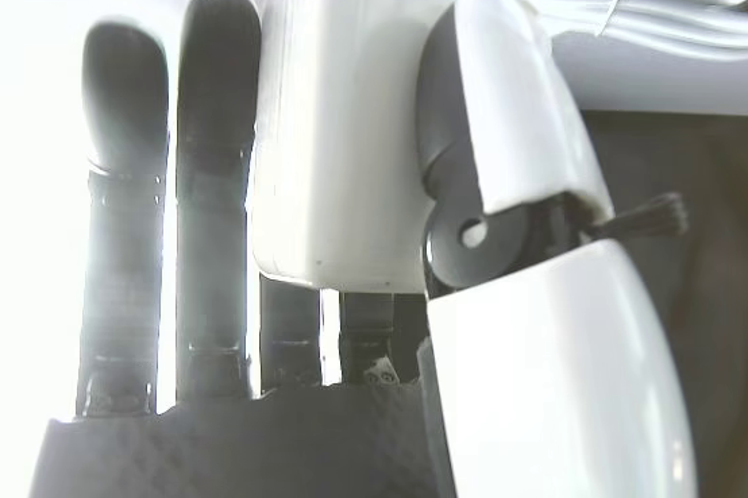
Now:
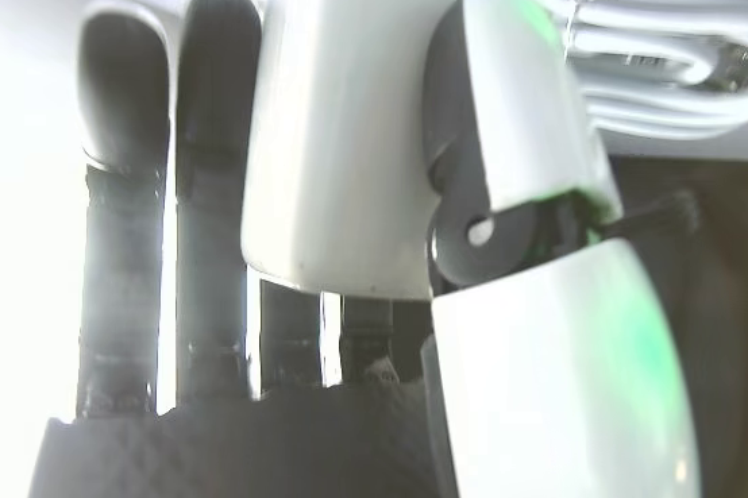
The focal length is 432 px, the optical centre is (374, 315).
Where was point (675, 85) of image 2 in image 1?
[718, 7]
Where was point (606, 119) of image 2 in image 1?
[651, 37]
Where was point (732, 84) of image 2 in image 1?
out of view
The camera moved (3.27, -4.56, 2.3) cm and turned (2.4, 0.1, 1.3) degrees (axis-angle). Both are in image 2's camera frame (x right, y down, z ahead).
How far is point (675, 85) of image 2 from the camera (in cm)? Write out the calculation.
Same point in image 1: (718, 7)
Lens distortion: too large to triangulate
Estimated depth ≈ 18.3 cm
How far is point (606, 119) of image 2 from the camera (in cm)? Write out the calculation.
Same point in image 1: (651, 37)
Lens distortion: too large to triangulate
Estimated depth ≈ 19.6 cm
